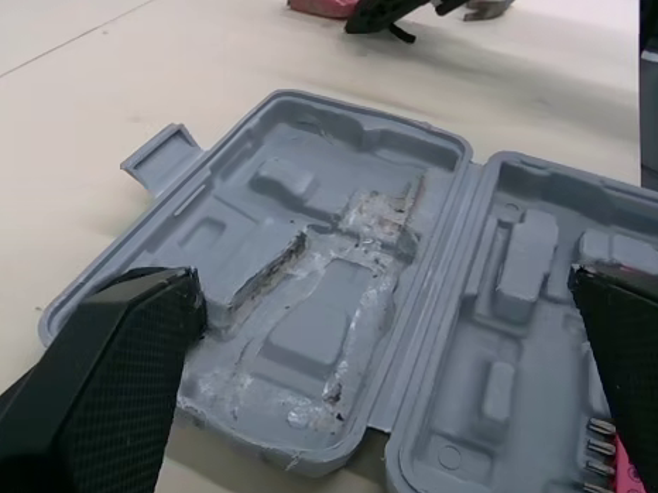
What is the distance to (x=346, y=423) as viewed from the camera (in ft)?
0.603

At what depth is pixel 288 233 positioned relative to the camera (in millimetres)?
241

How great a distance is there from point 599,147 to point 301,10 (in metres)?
0.274

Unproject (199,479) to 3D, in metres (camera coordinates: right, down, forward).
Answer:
(-0.041, 0.075, 0.179)

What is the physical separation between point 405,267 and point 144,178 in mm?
120

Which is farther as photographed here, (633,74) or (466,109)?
(633,74)

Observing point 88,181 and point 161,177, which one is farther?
point 88,181

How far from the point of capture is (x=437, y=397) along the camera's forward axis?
0.629 ft

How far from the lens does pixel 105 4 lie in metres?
0.456

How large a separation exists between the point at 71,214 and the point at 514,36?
15.22 inches

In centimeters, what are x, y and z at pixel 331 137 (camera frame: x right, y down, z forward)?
(0.1, -6.1, 31.3)

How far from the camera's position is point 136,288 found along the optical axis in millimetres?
82

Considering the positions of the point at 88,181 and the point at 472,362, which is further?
the point at 88,181

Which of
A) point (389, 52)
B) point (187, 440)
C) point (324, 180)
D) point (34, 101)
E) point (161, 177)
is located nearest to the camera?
point (187, 440)

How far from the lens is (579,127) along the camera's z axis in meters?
0.360

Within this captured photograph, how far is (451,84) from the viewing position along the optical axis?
1.289 ft

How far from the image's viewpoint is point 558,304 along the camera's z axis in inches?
9.00

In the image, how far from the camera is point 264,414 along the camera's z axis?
0.618 feet

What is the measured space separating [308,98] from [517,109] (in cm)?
15.1

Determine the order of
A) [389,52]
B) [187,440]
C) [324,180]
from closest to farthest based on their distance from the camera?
[187,440]
[324,180]
[389,52]

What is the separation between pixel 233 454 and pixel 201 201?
0.120 metres

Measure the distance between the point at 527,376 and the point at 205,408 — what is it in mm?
115

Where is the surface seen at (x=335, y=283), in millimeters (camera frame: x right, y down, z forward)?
(3, 16, 234)
